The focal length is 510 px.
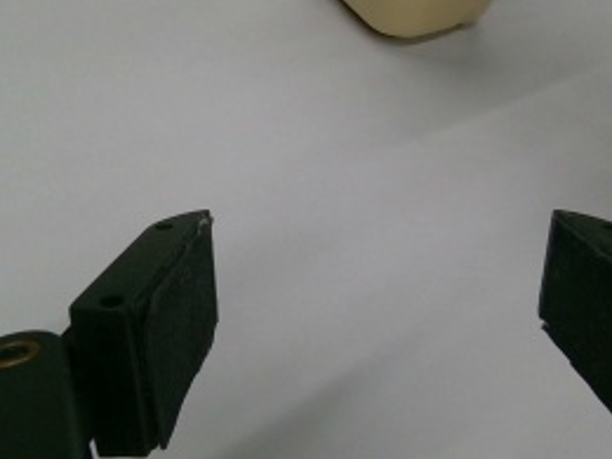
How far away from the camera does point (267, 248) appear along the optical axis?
0.173 m

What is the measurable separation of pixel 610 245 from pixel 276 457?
10.0 cm

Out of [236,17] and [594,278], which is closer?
[594,278]

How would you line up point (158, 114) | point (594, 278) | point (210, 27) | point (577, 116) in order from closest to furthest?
1. point (594, 278)
2. point (158, 114)
3. point (210, 27)
4. point (577, 116)

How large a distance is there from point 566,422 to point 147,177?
16.2cm

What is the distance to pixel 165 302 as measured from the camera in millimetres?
79

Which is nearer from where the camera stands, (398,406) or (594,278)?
(594,278)

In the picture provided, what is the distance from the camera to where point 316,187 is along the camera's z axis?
0.630 feet

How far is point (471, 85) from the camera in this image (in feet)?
0.813

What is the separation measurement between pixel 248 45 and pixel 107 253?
0.115 meters

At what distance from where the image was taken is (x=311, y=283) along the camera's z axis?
16.9 cm

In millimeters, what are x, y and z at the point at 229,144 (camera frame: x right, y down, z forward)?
(-28, -31, 195)

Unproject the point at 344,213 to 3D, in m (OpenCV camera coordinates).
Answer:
(0.015, -0.006, 0.188)

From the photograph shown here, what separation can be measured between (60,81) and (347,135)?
0.108 meters

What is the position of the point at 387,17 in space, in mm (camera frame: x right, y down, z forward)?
(39, -100, 243)

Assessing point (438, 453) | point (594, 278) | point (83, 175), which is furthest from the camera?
point (83, 175)

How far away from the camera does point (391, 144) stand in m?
0.213

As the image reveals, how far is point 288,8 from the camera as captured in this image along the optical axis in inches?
9.82

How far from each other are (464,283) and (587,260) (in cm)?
9.7

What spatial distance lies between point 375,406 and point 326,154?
0.098m

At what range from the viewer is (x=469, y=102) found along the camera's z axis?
241 millimetres

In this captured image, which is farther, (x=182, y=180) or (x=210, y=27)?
(x=210, y=27)

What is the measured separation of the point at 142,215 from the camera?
170mm
